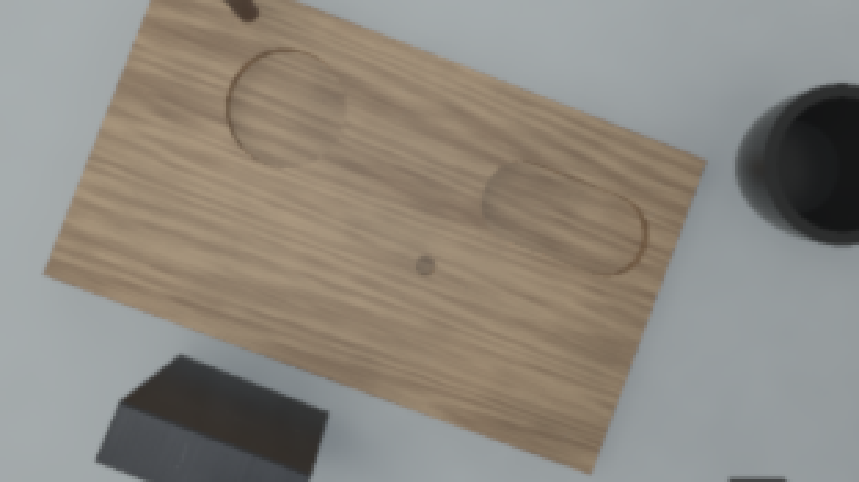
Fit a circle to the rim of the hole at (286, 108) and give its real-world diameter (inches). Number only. 1.6
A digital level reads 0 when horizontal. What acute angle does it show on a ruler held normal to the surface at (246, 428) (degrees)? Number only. 0
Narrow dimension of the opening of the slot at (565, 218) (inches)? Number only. 1.1
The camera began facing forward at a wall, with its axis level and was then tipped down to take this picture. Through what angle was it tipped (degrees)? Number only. 86
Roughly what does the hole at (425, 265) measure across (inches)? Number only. 0.3
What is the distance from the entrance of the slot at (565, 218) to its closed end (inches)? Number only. 0.3
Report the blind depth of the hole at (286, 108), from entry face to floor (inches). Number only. 0.3
